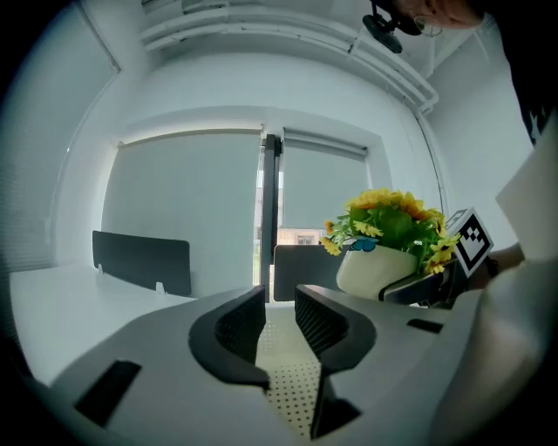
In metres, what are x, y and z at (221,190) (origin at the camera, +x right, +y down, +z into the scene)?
(-0.318, -0.177, 0.677)

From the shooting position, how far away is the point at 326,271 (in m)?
0.509

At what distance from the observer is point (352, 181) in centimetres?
87.5

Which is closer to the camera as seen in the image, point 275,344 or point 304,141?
point 275,344

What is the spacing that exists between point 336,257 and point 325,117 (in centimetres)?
81.7

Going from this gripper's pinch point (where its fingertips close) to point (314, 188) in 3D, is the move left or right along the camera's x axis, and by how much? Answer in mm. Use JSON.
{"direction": "right", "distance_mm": 219}

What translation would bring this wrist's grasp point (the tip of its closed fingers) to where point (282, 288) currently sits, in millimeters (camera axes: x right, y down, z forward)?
(4, 207, 376)

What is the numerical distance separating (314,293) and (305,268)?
0.433 metres

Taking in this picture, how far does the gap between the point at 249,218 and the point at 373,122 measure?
3.817 feet

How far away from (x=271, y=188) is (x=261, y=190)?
0.220 ft

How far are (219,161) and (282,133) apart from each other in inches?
17.94

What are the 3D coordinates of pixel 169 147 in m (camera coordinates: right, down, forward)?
(-0.722, -0.496, 0.650)

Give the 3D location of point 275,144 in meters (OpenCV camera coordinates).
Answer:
(-0.022, -0.560, 0.857)

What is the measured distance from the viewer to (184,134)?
0.673 m

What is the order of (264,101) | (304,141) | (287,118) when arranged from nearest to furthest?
1. (264,101)
2. (287,118)
3. (304,141)

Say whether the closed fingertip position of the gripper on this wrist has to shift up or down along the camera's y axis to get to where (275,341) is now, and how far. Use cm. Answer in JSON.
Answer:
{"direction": "down", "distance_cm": 20.9}

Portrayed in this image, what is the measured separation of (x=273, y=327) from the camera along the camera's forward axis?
23.7 centimetres

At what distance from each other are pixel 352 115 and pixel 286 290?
3.823ft

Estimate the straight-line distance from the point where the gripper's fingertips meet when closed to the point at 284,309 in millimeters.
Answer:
190

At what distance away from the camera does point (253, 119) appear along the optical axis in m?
0.700

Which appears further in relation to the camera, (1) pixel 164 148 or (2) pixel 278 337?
(1) pixel 164 148

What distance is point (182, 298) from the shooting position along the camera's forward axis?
437 mm

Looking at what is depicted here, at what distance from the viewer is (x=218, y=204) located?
66.8 cm

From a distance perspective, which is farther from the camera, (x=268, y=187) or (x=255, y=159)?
(x=268, y=187)

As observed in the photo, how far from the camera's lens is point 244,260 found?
662 mm

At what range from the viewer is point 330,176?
2.779 feet

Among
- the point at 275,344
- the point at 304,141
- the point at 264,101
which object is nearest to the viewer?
the point at 275,344
